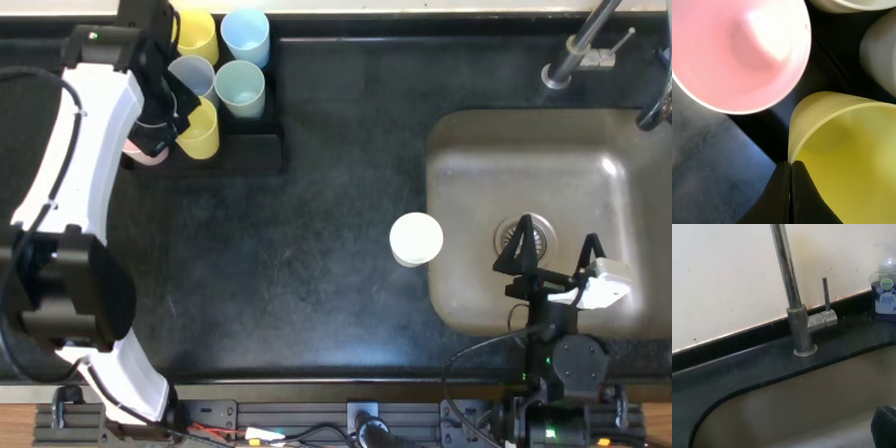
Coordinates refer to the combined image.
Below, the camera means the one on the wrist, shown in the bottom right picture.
You're trying to reach the soap bottle located at (894, 290). Move left or right?
Right
Estimate the camera's range to the faucet located at (787, 280). Roughly is fine.
37 centimeters
How far is the faucet located at (787, 280) laterally from where the fingertips are? Roughly is fine.
Right by 3 centimeters
What's the depth to the soap bottle located at (894, 290)? Roughly is fine.
41 centimeters
